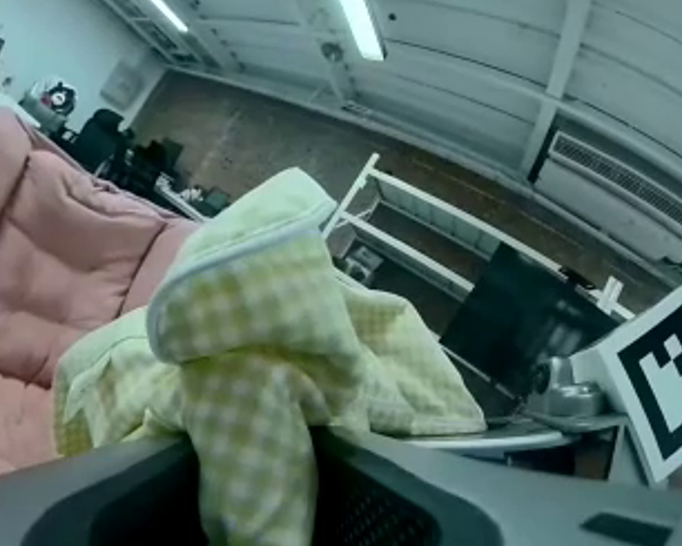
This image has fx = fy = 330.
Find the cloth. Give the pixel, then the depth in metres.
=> column 259, row 433, 0.09 m
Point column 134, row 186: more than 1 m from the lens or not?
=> yes
